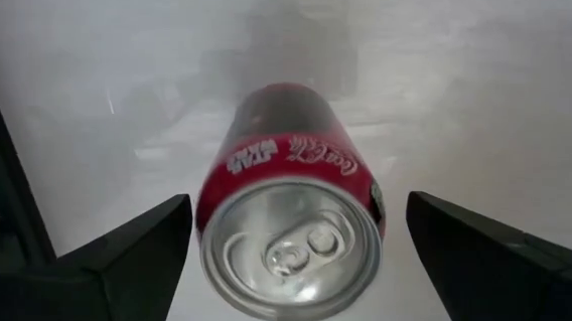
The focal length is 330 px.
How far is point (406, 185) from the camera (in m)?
0.23
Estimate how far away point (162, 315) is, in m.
0.09
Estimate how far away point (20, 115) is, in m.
0.20
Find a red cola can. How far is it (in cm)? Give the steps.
Position in the image: (290, 219)
Endpoints: (210, 171), (381, 246)
Size in pixels = √((381 - 210)² + (246 - 171)²) = 187 px
Real size ≈ 5.8 cm
Distance = focal length · real size / size in pixels = 330 · 5.8 / 187 = 10.2 cm
